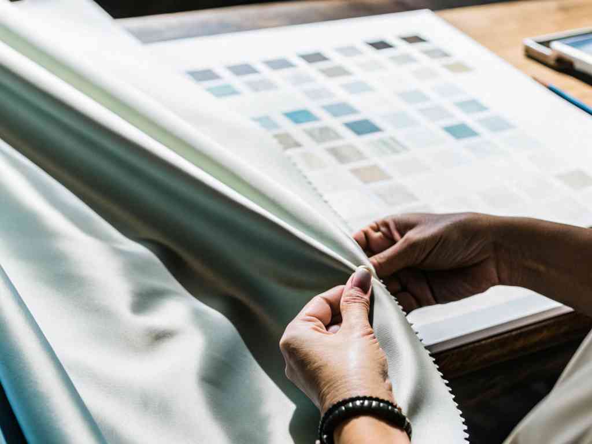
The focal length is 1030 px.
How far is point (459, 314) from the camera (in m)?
0.826
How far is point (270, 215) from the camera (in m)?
0.767
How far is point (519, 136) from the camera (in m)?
1.062
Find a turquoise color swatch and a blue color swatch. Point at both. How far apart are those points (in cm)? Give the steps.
Turquoise color swatch: pixel (301, 116), depth ~ 106.4 cm
Blue color swatch: pixel (496, 124), depth ~ 108.1 cm
Difference in the image plane ~ 20.5 cm
Depth difference = 108.1 - 106.4 = 1.7 cm
Distance = sqrt(difference in the image plane**2 + depth difference**2) = sqrt(20.5**2 + 1.7**2) = 20.6 cm
